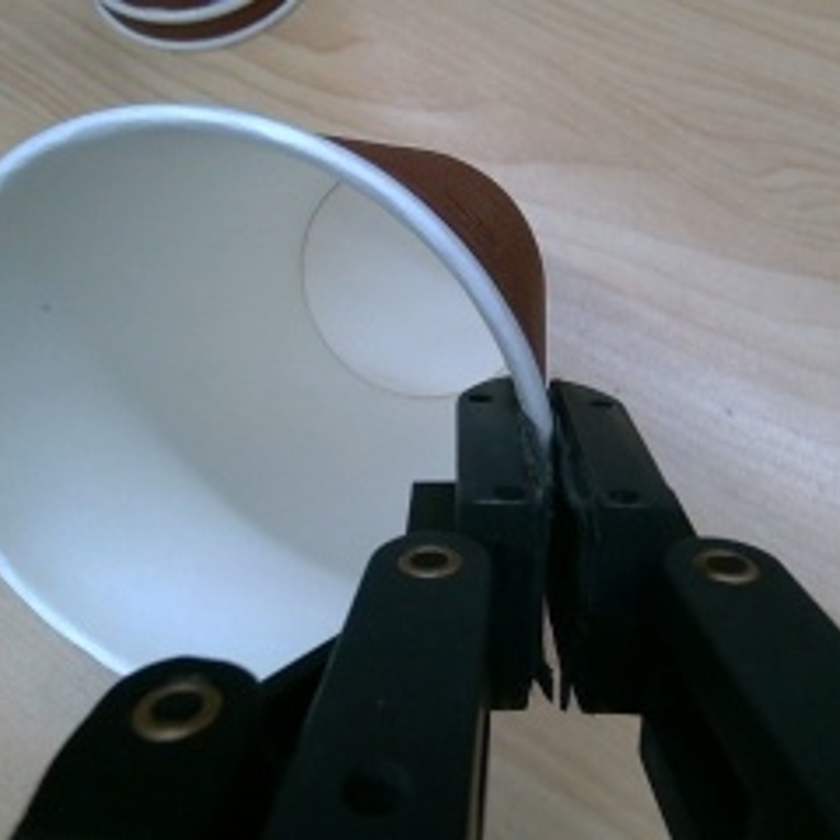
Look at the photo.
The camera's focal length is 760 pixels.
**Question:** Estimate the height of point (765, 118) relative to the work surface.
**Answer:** Around 0.0cm

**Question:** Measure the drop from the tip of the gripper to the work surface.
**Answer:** Around 10.6cm

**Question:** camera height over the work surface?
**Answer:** Around 21.6cm

